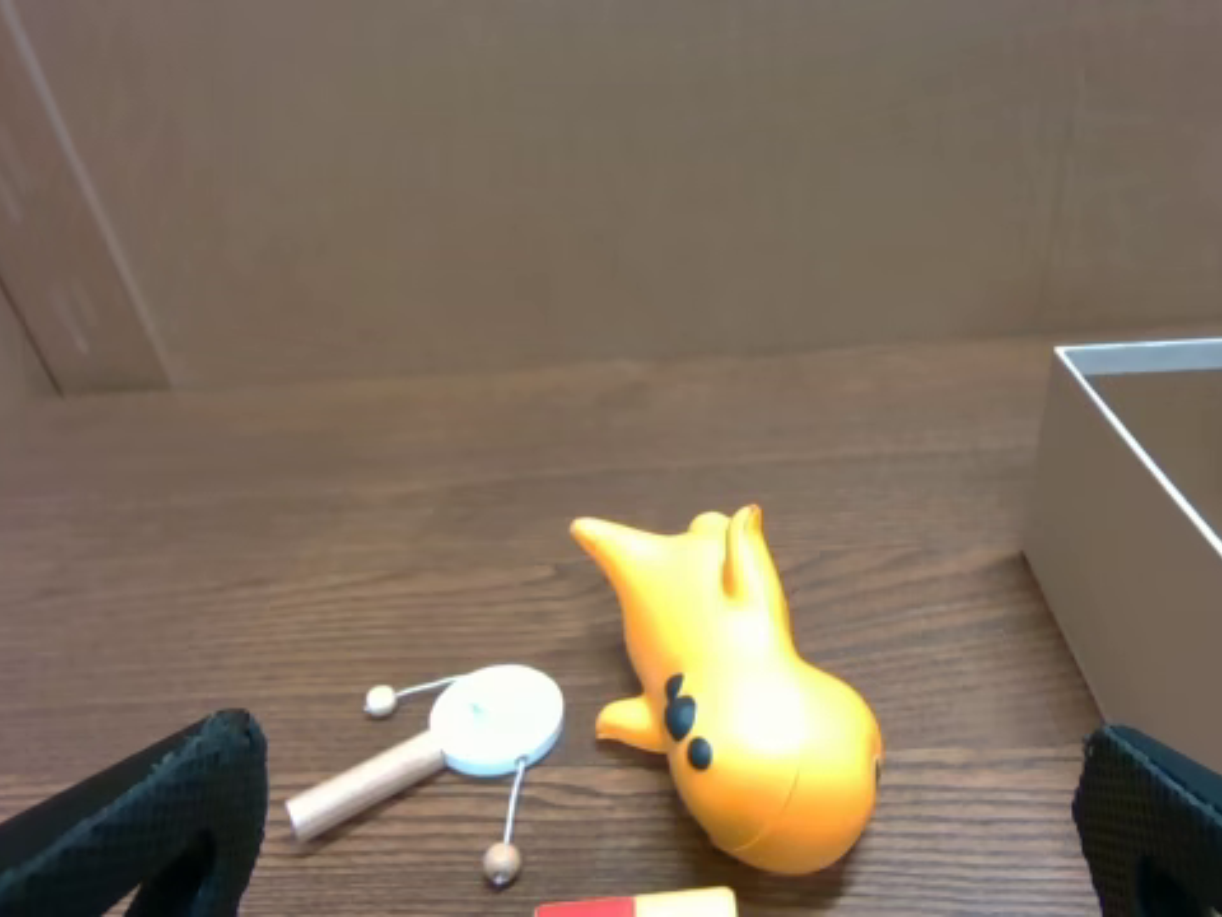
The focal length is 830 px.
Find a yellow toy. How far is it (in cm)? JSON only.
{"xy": [759, 724], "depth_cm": 23.6}
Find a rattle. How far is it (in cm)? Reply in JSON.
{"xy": [500, 709], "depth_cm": 31.2}
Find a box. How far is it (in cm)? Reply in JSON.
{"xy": [1205, 431], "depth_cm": 34.5}
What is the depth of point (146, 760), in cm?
7.8
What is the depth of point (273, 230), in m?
0.570
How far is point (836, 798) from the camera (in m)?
0.231
